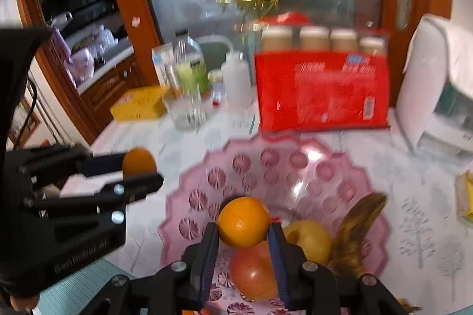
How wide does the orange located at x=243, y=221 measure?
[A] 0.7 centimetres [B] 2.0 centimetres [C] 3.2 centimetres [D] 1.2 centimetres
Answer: C
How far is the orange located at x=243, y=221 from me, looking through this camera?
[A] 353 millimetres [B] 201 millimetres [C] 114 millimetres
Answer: C
